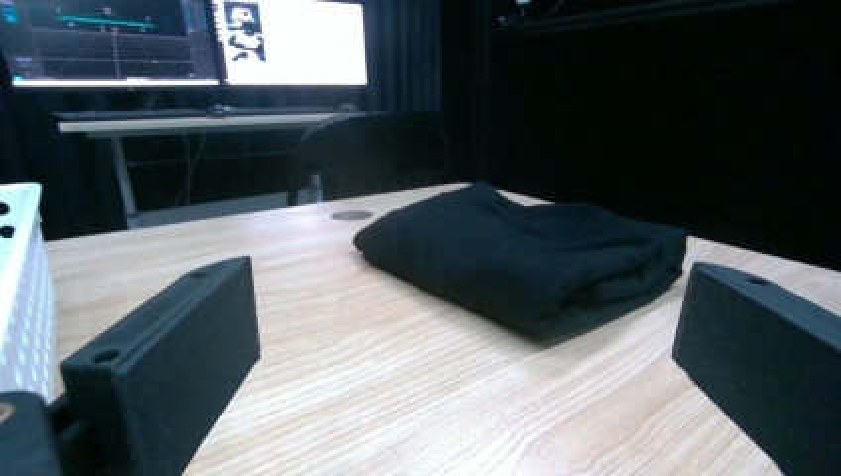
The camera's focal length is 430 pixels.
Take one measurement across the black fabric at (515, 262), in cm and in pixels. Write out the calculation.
Real size ≈ 23.8 cm
Endpoints: (359, 232), (661, 291)
Size in the image = √((661 − 359)² + (291 − 232)²) = 308 px
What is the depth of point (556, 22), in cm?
128.7
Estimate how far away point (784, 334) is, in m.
0.063
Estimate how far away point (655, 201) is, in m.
1.120
